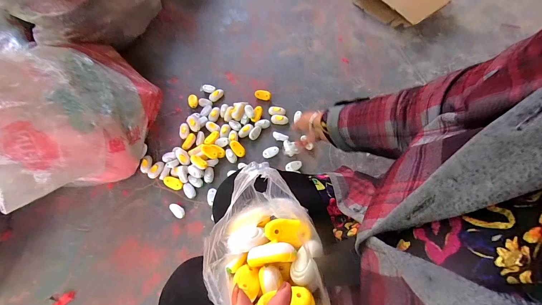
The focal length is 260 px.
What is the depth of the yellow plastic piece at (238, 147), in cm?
84.3
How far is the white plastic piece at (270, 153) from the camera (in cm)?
85.3
